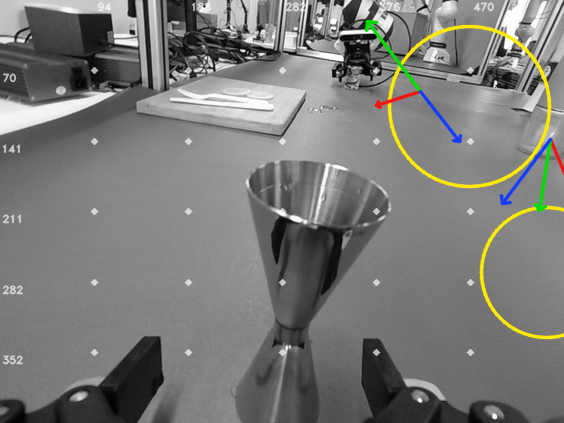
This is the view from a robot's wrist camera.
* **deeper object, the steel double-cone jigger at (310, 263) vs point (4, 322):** point (4, 322)
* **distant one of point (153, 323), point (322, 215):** point (153, 323)
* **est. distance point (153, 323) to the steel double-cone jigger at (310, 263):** 13.1cm
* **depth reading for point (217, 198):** 33.8cm
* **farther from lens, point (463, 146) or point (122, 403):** point (463, 146)
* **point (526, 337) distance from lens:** 22.6cm
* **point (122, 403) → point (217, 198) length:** 23.7cm
